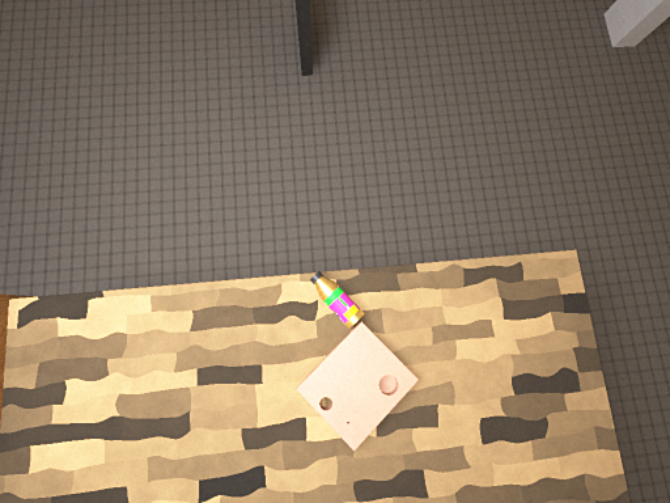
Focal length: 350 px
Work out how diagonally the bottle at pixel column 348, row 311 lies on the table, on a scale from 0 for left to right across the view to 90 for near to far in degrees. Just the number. 47
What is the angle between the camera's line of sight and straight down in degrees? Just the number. 10
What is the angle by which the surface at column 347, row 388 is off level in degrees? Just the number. 0
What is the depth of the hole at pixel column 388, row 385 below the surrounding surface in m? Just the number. 0.025
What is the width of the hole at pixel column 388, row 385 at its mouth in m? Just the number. 0.043
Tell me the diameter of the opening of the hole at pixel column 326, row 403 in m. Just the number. 0.028
